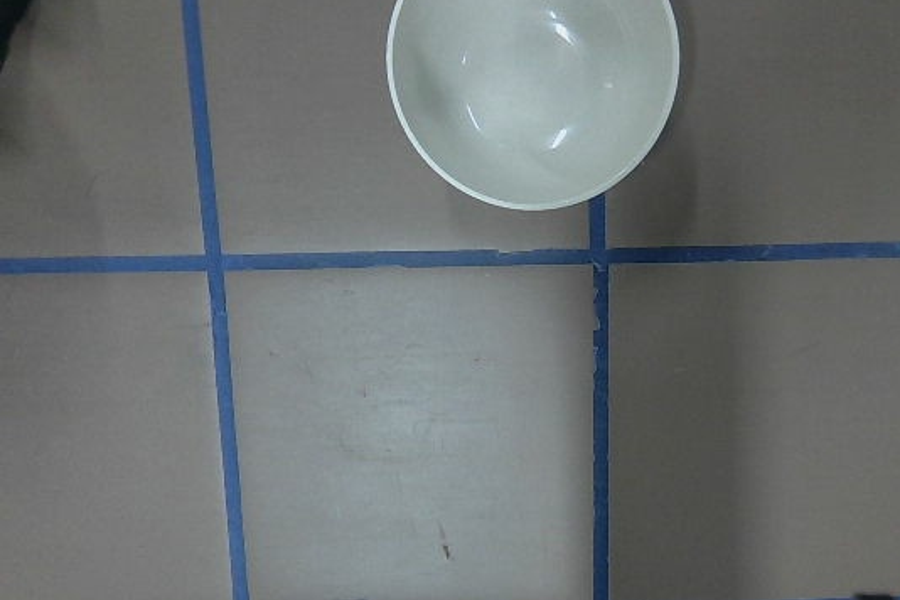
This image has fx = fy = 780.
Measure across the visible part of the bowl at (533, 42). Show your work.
Physical size: about 15.2 cm
Edge pixels: (388, 68), (678, 68)
Size in the image = 678 - 388 = 290 px
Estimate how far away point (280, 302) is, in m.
0.490
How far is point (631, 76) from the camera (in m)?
0.447
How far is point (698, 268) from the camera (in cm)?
48.9
